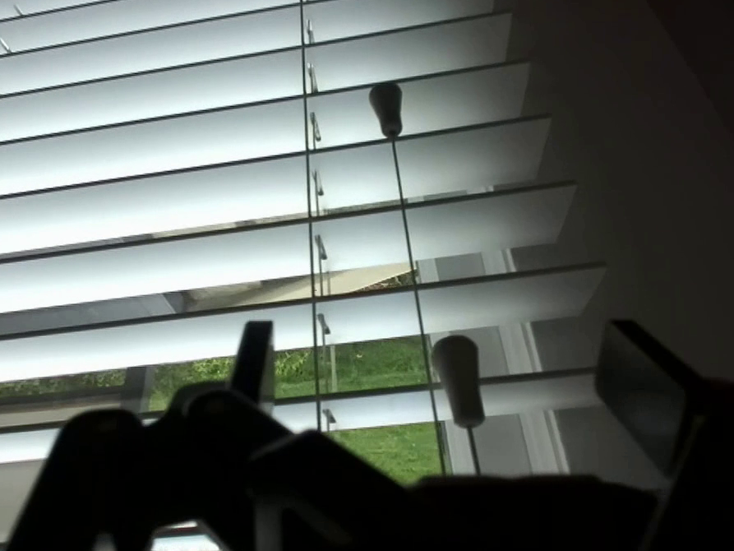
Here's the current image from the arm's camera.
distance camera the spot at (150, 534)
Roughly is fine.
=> 4 in
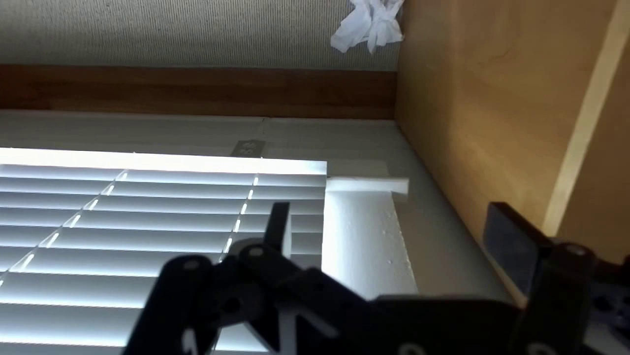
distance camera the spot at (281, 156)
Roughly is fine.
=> 33 in
